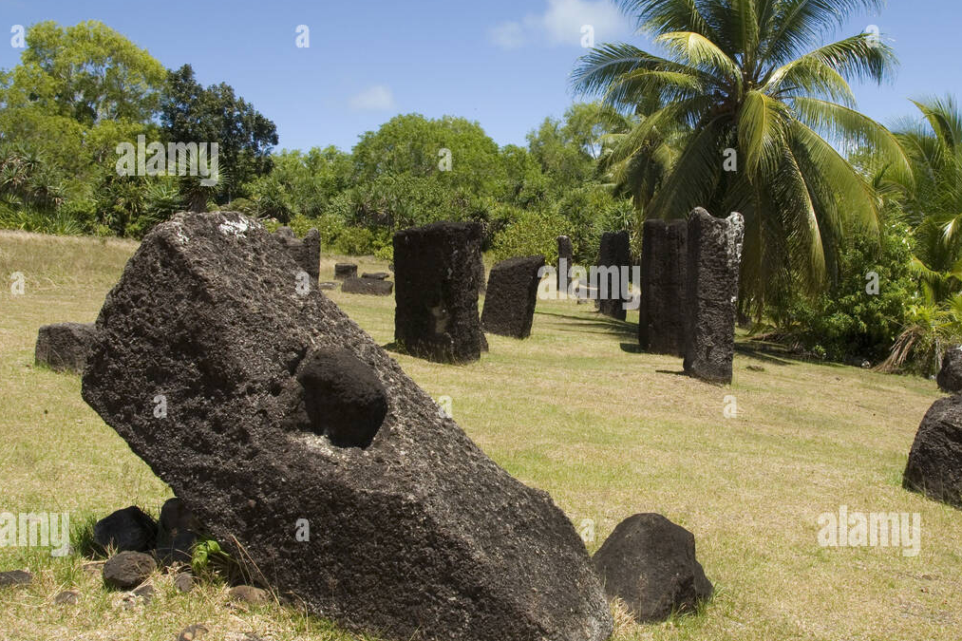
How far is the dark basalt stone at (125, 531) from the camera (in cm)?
473.4
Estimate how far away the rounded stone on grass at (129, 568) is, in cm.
431.2
